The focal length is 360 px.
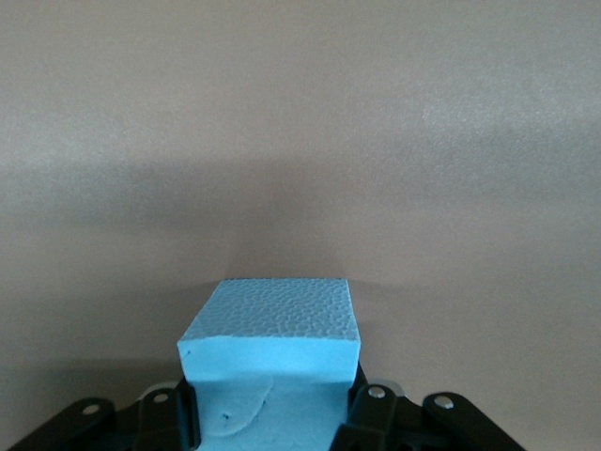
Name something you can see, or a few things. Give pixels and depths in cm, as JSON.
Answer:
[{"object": "blue block", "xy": [272, 348], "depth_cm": 12.0}]

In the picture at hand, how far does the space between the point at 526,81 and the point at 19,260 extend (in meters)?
0.246

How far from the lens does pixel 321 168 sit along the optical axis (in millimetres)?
161

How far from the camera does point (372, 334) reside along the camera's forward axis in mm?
176

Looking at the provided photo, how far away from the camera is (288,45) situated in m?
0.152

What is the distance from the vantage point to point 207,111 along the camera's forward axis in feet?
0.520

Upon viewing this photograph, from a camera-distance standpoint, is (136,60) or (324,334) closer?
(324,334)

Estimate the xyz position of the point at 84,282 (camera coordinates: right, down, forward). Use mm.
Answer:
(-106, 27, 176)

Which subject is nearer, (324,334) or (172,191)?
(324,334)

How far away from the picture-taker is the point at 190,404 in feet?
0.395

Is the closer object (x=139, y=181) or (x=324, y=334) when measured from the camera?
(x=324, y=334)

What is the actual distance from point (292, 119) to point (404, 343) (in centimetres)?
11.8

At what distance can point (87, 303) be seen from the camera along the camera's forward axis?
17.8 centimetres

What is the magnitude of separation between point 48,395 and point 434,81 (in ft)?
0.797

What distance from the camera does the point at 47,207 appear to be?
0.170 m

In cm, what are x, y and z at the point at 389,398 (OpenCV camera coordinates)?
(2.6, 5.2, 11.0)

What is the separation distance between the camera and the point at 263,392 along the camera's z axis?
12.3 cm

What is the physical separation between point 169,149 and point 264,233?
57mm
